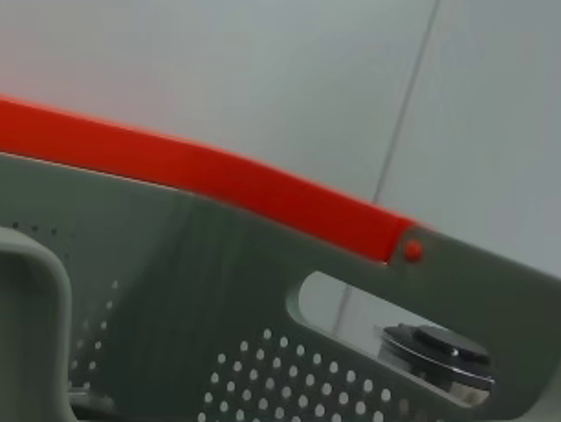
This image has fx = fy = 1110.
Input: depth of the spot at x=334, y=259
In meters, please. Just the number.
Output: 0.519
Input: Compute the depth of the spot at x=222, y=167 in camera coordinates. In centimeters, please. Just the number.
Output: 55.0
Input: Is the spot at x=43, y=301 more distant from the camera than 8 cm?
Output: Yep
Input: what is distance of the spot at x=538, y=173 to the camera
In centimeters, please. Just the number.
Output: 87.8
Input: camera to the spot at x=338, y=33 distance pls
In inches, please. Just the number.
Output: 25.3
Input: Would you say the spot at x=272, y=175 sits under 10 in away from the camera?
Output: Nope
